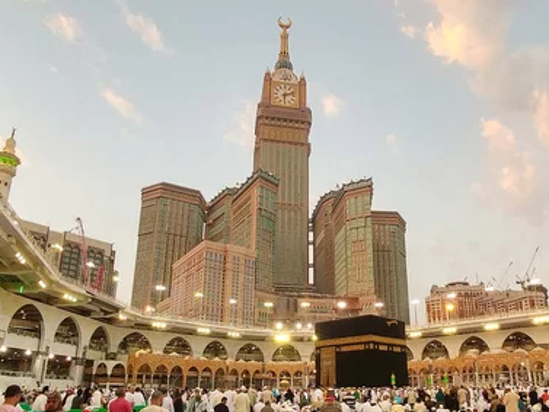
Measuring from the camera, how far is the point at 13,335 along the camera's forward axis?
30.8m

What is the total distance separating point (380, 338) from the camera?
94.7 ft

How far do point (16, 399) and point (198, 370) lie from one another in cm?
4218

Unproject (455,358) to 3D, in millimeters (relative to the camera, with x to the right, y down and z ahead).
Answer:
(15972, 13502, 42365)

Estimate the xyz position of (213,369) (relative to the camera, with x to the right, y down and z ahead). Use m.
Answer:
(-5.49, 14.97, 46.04)

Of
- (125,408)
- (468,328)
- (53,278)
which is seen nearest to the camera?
(125,408)

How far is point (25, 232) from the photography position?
76.9 ft

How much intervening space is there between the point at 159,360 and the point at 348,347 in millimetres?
19540

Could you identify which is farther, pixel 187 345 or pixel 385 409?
pixel 187 345

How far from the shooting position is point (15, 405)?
5236mm

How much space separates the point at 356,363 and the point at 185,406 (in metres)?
14.1

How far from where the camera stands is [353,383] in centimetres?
2823

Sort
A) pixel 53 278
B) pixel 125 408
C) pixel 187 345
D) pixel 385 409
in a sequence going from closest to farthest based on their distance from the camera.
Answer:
pixel 125 408, pixel 385 409, pixel 53 278, pixel 187 345

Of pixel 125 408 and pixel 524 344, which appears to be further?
pixel 524 344

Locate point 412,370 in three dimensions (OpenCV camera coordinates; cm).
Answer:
(1337, 1587, 4659)

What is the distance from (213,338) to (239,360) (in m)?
3.63

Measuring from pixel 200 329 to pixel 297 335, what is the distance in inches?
409

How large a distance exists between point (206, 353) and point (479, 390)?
1507 inches

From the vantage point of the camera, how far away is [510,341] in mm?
51507

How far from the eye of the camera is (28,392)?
78.9 ft

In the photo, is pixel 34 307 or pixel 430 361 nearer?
pixel 34 307

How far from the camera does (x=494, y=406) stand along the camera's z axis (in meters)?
13.1

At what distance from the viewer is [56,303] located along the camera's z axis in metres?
34.3
